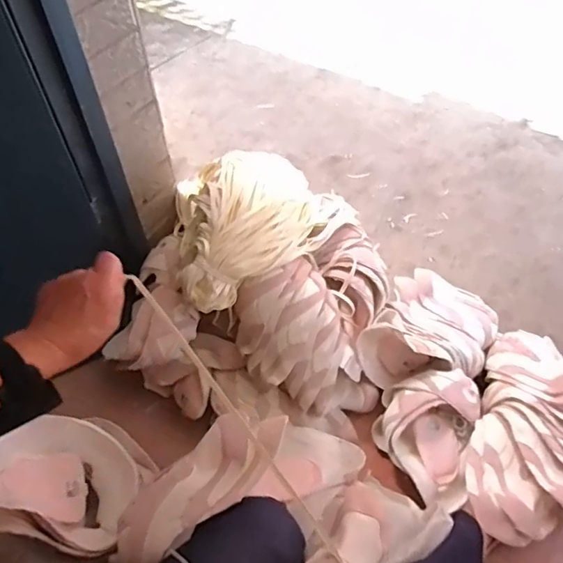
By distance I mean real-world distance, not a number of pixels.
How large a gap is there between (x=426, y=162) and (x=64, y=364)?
1448 mm

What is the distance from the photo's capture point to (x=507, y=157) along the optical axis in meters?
1.711

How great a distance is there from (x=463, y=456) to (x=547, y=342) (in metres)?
0.321

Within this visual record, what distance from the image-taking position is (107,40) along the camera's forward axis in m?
0.791

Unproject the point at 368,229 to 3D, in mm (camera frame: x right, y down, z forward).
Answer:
(234, -140, 1397)

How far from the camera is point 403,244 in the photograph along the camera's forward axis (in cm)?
138.0

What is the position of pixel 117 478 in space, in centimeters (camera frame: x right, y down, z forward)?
(-22.5, 27.0, 70.9)

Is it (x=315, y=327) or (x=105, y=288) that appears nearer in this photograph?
(x=105, y=288)

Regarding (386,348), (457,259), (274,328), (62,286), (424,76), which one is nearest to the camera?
(62,286)

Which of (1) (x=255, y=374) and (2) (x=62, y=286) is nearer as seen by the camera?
(2) (x=62, y=286)

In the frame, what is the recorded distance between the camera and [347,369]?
3.108ft

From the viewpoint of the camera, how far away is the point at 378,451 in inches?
40.03

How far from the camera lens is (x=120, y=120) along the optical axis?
2.911ft

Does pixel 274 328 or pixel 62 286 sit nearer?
pixel 62 286

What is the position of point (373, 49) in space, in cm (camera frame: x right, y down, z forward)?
(46.1, -116.1, 258.4)

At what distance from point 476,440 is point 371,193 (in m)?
0.827

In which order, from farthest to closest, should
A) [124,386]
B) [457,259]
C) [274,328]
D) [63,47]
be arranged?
[457,259] → [124,386] → [274,328] → [63,47]

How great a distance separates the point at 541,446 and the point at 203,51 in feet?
6.319

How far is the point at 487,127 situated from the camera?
1785mm

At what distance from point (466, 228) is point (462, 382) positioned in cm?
61.9

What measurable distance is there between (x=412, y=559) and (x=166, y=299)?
547 mm

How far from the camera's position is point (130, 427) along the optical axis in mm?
1063

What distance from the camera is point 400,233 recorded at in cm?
140.7
